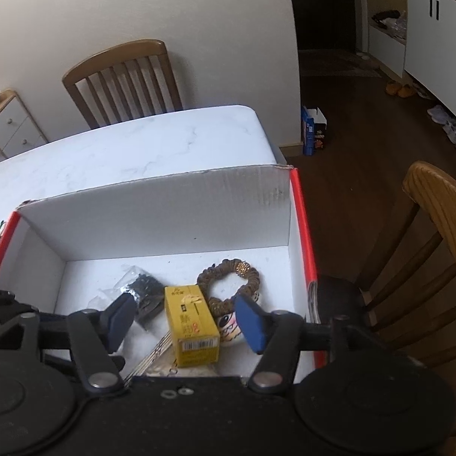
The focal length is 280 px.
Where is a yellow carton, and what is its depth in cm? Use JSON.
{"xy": [195, 334], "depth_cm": 18.2}
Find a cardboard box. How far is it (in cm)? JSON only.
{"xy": [66, 246], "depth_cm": 28.8}
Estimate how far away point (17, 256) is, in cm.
23.6
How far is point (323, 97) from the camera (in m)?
1.493
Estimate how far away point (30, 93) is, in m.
0.873
